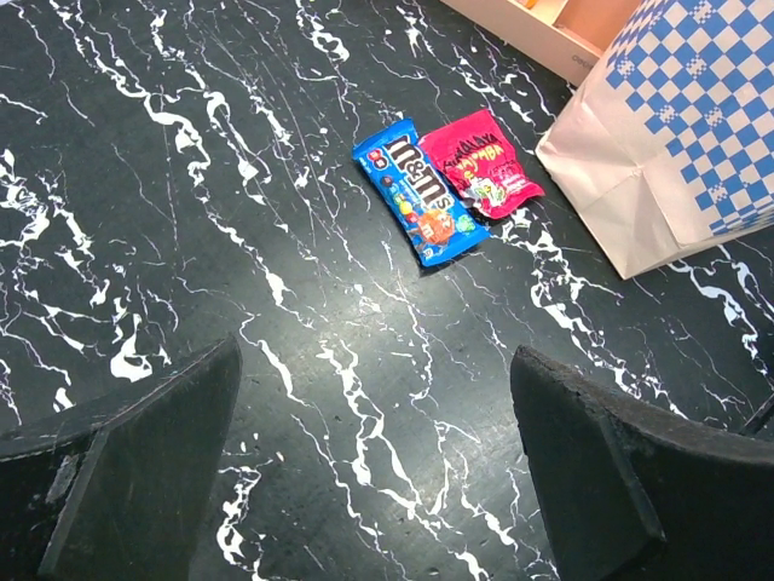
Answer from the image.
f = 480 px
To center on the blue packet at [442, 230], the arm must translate right.
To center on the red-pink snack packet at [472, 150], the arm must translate right.
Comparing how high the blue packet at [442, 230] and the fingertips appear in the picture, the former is higher.
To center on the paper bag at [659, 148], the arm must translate right.
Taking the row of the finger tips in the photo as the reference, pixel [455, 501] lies below it.
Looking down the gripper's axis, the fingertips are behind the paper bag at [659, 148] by 23.9cm.
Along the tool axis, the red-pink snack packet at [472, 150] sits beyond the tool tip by 30.8cm.
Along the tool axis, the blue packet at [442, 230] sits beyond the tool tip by 22.3cm.
